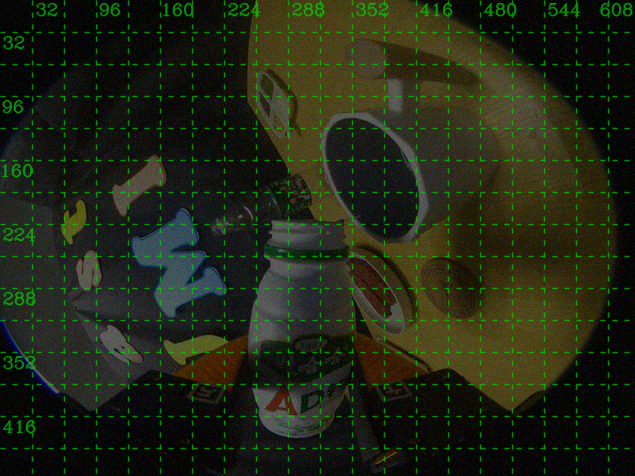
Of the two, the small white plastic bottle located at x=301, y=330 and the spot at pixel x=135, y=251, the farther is the spot at pixel x=135, y=251.
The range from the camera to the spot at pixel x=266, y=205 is 29.7 cm.
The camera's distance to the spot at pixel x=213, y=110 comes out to 62.9 cm.
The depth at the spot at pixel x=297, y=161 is 48.2 cm.
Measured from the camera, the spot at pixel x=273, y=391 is 8.6 cm away.
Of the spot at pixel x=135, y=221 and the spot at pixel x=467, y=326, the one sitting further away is the spot at pixel x=135, y=221.
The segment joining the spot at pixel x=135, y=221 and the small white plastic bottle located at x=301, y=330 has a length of 81.6 cm.
